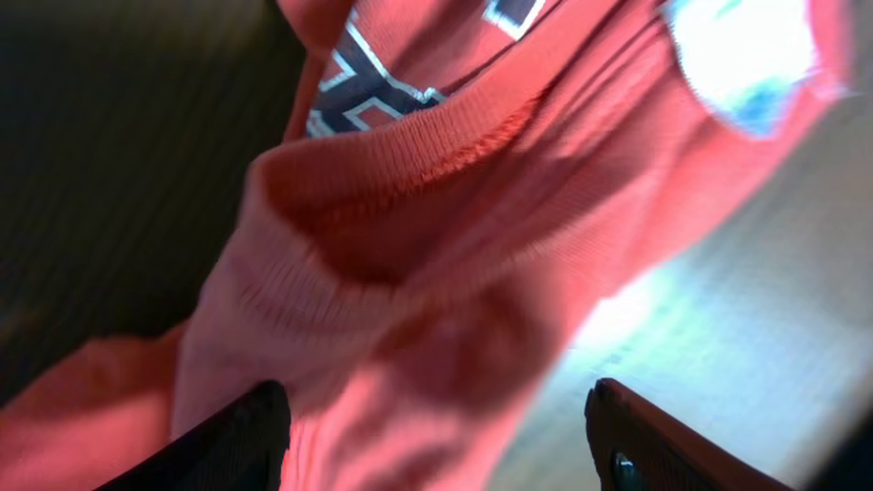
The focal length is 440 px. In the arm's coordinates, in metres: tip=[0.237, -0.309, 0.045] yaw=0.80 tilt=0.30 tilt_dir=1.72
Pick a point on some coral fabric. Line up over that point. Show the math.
Coral fabric: pixel (444, 229)
Going straight down, the gripper lands at: (413, 332)
Gap right in the picture ≈ 0.008 m
Gap up in the picture ≈ 0.030 m
Picture right, in the arm's axes = (cos(yaw), sin(yaw)) = (cos(0.80), sin(0.80)) = (0.697, 0.717)
Picture up, in the arm's axes = (-sin(yaw), cos(yaw)) = (-0.717, 0.697)
Move = gap right * picture right + gap up * picture up = 0.008 * (0.697, 0.717) + 0.030 * (-0.717, 0.697) = (-0.016, 0.027) m
New position = tip + move = (0.237, -0.309) + (-0.016, 0.027) = (0.221, -0.282) m
Length of the move = sqrt((-0.016)^2 + 0.027^2) = 0.031 m
Lined up already (within 0.02 m)? 0.031 >= 0.02, so no
